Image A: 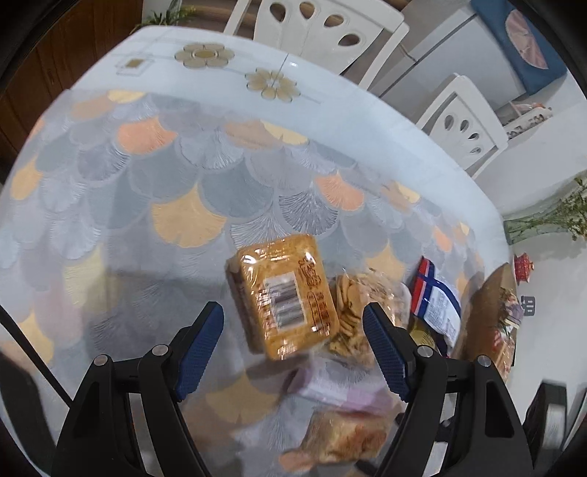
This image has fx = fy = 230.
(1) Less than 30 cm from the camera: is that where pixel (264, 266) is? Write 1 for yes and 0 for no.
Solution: 1
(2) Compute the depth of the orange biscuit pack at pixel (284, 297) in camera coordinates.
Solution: Approximately 13.7 cm.
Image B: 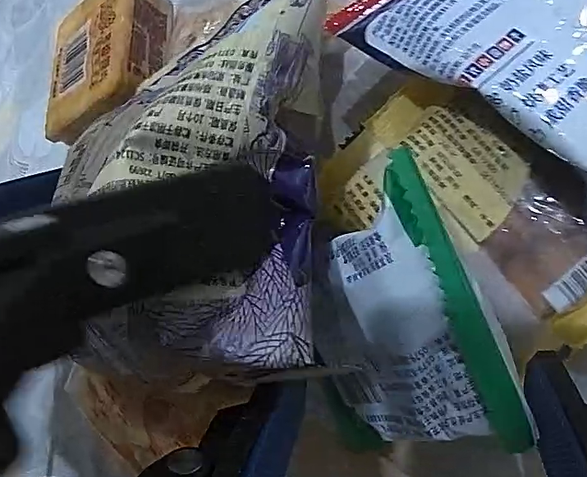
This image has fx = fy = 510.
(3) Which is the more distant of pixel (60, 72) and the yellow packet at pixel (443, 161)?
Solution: Pixel (60, 72).
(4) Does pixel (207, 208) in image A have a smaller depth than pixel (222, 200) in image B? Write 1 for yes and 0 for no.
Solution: 0
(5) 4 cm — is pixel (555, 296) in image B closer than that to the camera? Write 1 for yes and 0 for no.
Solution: 0
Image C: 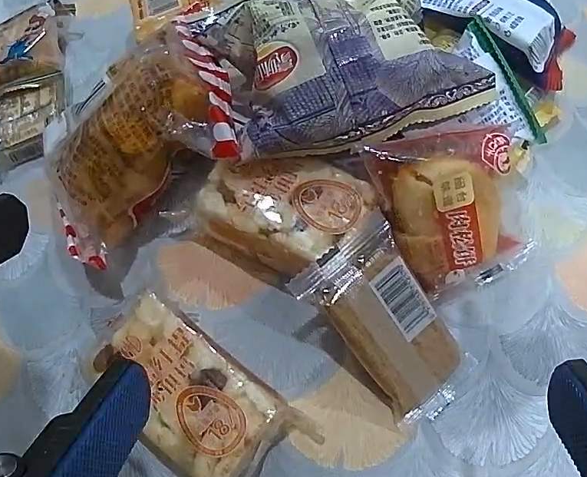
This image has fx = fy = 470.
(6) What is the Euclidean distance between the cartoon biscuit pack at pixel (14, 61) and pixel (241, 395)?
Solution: Approximately 24.6 cm.
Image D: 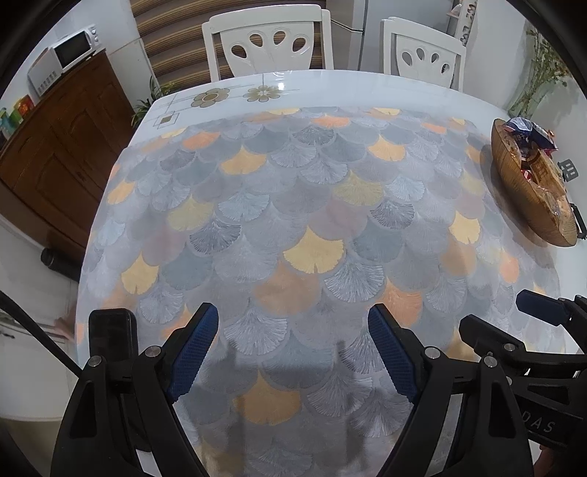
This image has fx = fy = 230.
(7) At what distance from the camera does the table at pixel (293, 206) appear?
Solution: Approximately 23.6 cm.
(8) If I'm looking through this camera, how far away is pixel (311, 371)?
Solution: Approximately 16.9 cm.
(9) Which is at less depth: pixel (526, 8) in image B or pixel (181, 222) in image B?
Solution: Pixel (181, 222) in image B.
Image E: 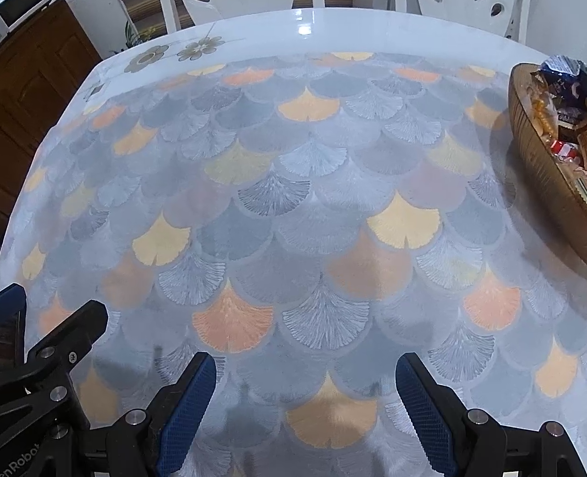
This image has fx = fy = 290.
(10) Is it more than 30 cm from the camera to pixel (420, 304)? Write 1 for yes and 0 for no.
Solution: 0
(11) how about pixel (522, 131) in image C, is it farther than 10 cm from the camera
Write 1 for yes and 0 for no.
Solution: 1
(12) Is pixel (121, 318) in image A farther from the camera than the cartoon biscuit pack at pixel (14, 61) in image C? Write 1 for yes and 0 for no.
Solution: 0
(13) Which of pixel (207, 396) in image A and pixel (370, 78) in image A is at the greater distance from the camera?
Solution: Pixel (370, 78) in image A.
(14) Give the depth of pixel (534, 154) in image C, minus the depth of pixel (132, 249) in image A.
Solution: 9.5 cm.
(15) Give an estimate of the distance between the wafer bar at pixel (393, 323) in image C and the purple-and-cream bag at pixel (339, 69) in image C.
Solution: Approximately 9.9 cm.
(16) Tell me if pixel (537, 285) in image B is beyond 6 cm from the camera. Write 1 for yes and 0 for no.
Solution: 1
